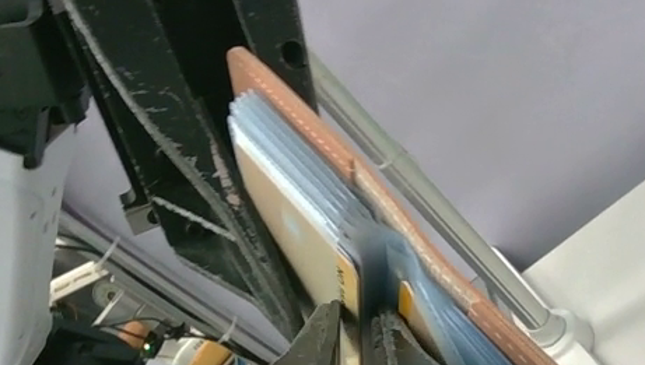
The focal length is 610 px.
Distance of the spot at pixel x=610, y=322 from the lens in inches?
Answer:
approx. 20.2 in
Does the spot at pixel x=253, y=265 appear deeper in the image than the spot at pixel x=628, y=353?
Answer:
no
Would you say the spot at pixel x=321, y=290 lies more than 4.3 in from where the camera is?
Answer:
yes
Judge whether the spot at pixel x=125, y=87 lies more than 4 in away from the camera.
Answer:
yes
